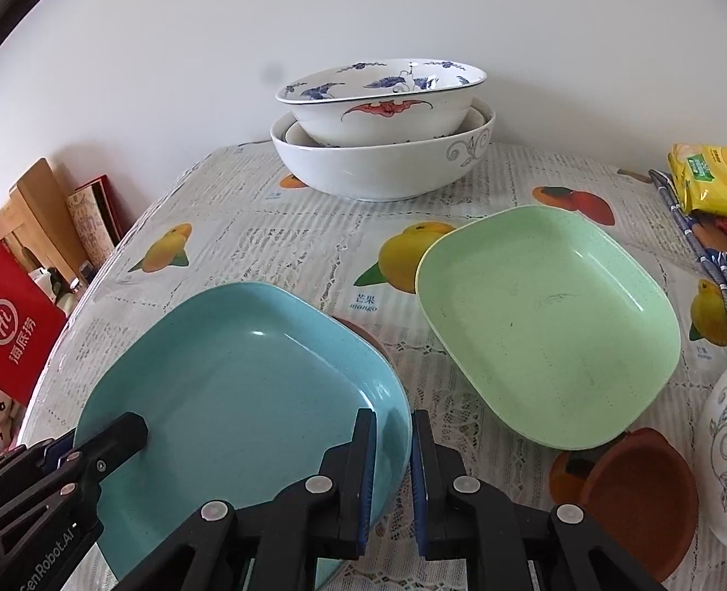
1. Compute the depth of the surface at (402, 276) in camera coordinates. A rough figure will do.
0.22 metres.
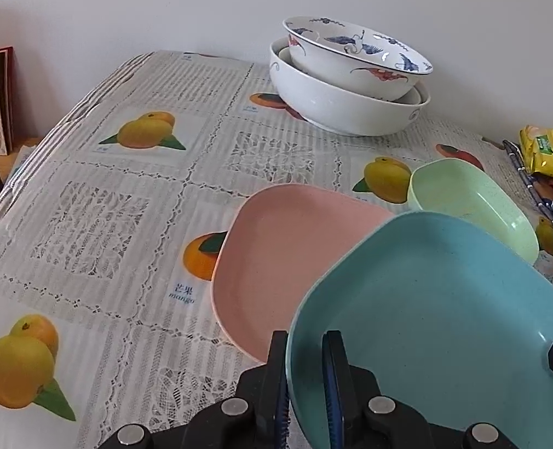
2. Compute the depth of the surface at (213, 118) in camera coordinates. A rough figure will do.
0.34 metres.
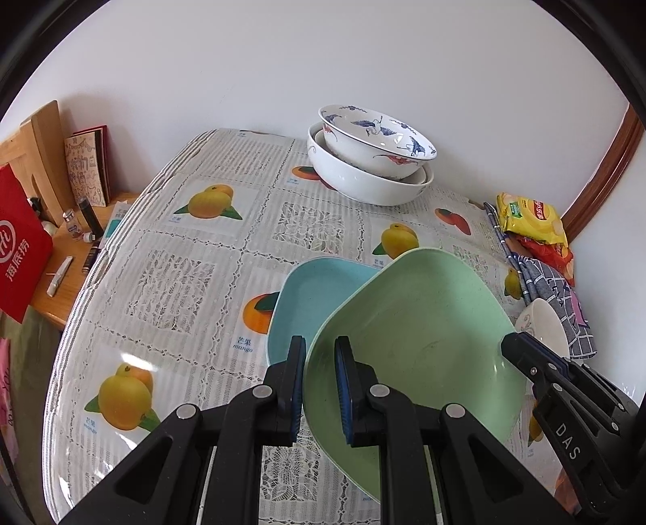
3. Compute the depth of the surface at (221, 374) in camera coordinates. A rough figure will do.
0.18 metres.
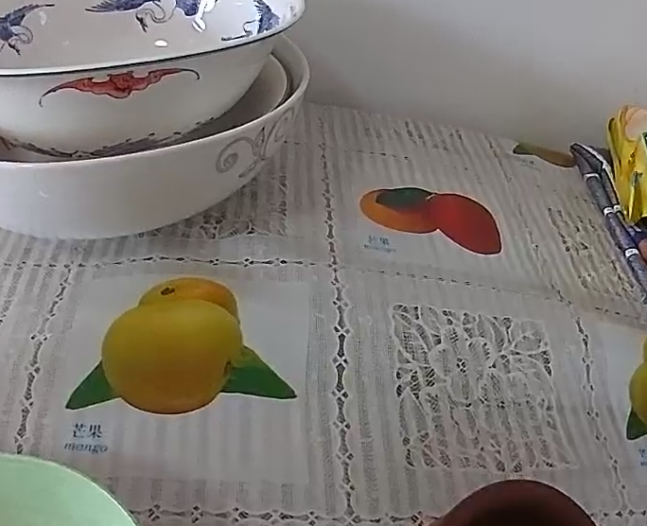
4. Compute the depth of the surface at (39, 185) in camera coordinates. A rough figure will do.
0.20 metres.
